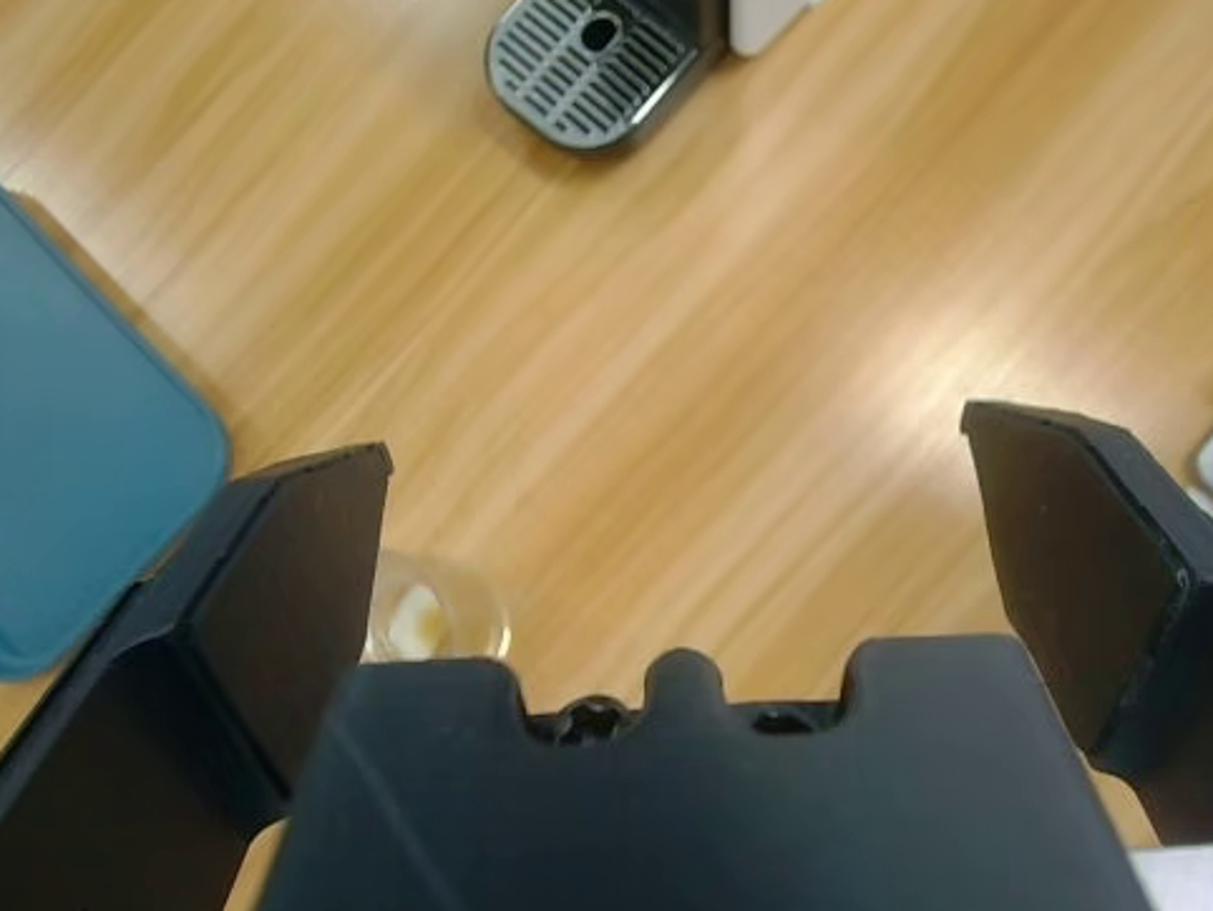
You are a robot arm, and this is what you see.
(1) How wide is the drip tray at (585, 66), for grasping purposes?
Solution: Somewhere near 8.5 cm.
